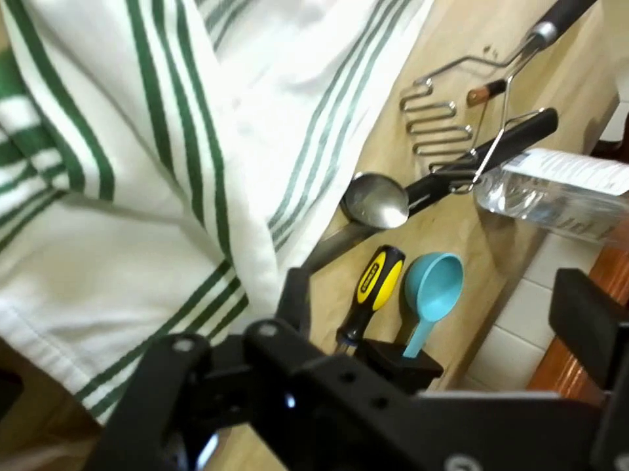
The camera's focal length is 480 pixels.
the yellow-black screwdriver seen at column 379, row 277 depth (from camera) = 0.41 m
lens-to-towel seen at column 146, row 195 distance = 0.24 m
lens-to-teal measuring cup seen at column 436, row 285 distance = 0.48 m
depth at the spot at column 295, row 280 = 0.15 m
